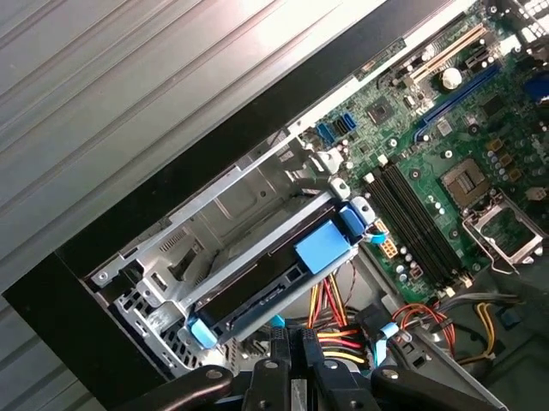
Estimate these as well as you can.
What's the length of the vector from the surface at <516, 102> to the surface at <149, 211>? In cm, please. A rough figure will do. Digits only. 37
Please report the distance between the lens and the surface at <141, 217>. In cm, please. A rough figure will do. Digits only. 17
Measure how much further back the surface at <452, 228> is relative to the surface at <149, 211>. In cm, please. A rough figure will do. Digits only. 18
